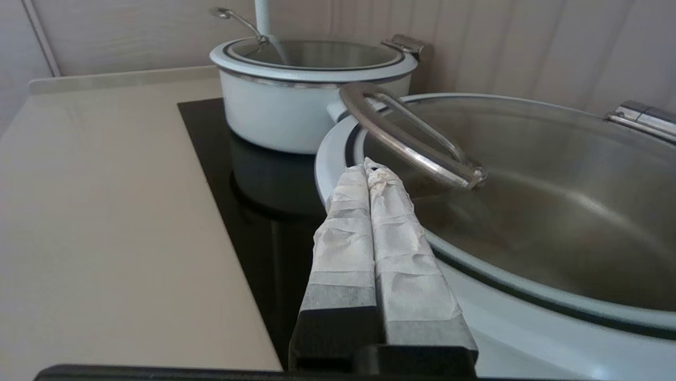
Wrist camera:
How far is the lid located at (528, 211) from me, looking through this camera in cm? Digits only.
Answer:
37.9
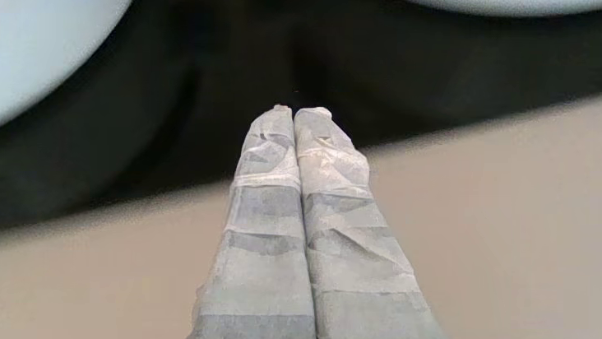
How far is the spot at (55, 178) from me, looking through this camera in cm? Digits only.
Answer:
30.1
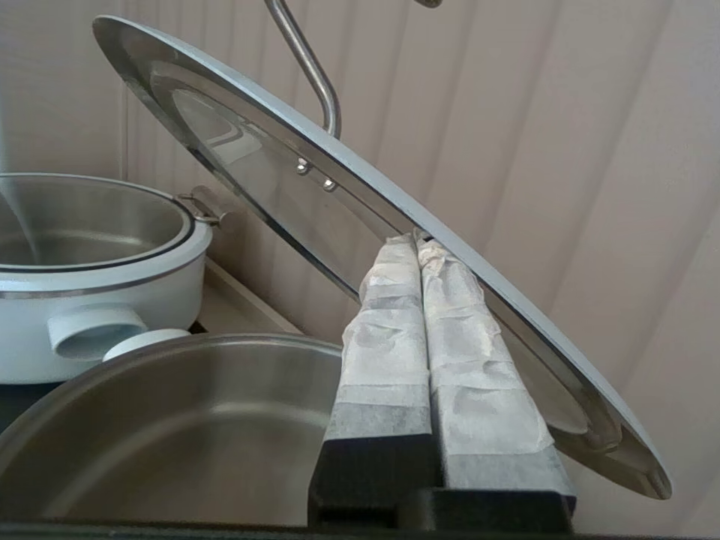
How far is the spot at (67, 226) from me, looking through this camera in cm? Digits only.
Answer:
68.5
